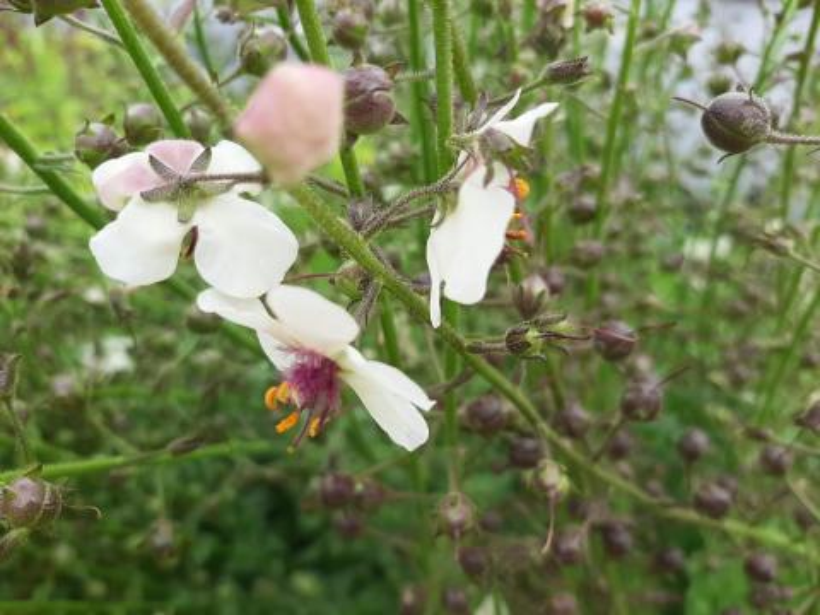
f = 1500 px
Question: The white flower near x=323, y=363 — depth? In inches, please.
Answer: approximately 6.2 inches

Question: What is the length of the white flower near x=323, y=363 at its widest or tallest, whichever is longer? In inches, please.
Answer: approximately 1.1 inches

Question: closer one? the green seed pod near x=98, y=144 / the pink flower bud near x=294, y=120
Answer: the pink flower bud

